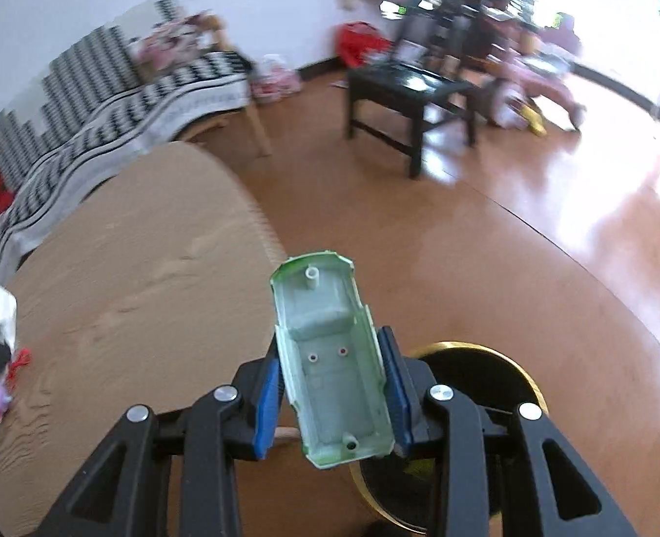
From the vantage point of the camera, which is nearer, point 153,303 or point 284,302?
point 284,302

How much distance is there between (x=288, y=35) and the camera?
145.8 cm

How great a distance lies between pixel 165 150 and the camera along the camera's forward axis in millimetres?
442

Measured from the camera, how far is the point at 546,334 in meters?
0.551

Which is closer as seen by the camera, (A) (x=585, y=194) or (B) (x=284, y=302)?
(B) (x=284, y=302)

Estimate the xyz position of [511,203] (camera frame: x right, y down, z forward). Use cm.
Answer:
(56.7, -20.1, 79.6)

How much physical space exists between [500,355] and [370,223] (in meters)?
0.588

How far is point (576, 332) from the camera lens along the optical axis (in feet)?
1.731

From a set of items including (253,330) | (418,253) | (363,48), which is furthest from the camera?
(363,48)

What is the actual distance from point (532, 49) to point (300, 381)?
71.88 inches

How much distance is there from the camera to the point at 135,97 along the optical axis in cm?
76.1

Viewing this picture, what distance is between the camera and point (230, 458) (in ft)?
0.198

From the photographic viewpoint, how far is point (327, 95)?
1.505 m

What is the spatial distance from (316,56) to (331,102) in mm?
602

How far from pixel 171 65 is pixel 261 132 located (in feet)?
1.596

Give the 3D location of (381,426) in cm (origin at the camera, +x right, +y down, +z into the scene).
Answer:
(1.8, 5.6, 9.5)

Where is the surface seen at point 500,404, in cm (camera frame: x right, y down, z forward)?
(24.0, 19.4, 34.3)

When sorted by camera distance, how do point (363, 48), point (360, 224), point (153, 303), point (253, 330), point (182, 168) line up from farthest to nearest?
point (363, 48), point (360, 224), point (182, 168), point (153, 303), point (253, 330)

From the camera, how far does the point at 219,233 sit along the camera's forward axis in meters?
0.272

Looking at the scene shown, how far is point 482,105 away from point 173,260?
128.0cm

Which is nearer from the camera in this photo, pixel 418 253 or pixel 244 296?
pixel 244 296

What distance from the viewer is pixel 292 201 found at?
0.977 metres

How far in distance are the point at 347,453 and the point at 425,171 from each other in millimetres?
992
